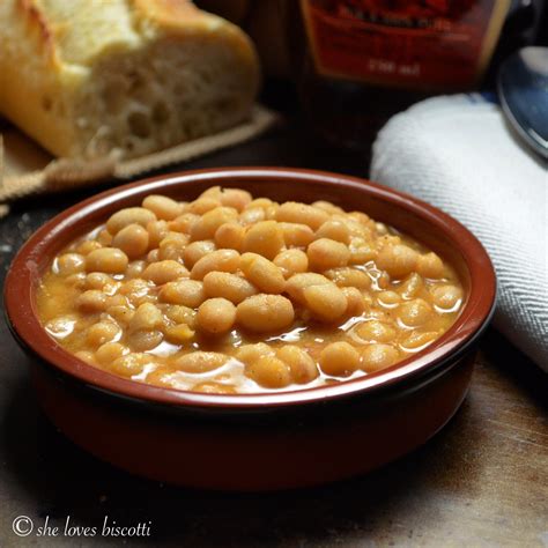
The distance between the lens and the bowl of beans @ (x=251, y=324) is 324 mm.
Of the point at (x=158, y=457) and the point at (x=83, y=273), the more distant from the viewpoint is the point at (x=83, y=273).
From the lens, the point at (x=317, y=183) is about 398 mm away.
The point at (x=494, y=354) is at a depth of 370 mm.
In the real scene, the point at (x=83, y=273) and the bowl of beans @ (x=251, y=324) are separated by 59 mm, point to point.
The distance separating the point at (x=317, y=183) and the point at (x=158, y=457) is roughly 123 mm.
